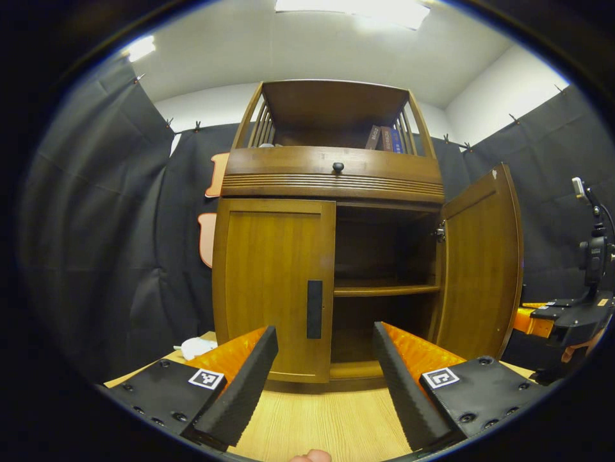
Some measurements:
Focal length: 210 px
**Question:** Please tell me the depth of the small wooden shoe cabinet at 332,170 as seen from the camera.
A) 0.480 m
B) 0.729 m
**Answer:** A

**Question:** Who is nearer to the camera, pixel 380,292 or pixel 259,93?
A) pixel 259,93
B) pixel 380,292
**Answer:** B

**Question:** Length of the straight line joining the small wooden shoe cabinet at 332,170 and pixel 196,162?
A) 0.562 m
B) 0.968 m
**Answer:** B

